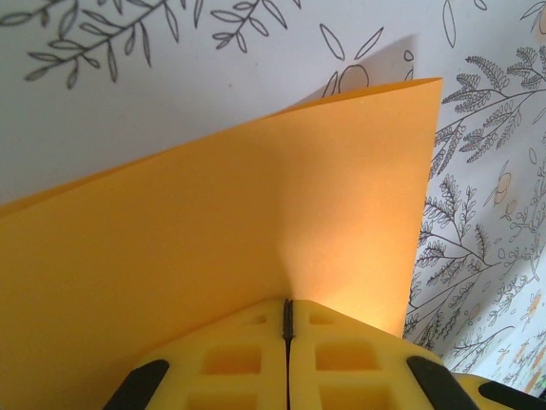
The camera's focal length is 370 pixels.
<question>What is the vertical displacement of the orange paper at column 297, row 203 from the gripper axis in the end effector's frame? Answer in a sentence.</question>
<answer>In the eye-in-hand camera, the up/down gap between the gripper's aim and the orange paper at column 297, row 203 is 3.2cm up.</answer>
<question>Where is the orange paper at column 297, row 203 left-right relative to the gripper fingers, and how far? Answer in a sentence.</question>
<answer>To line the gripper up with the orange paper at column 297, row 203, it needs to move 0.2cm right.</answer>
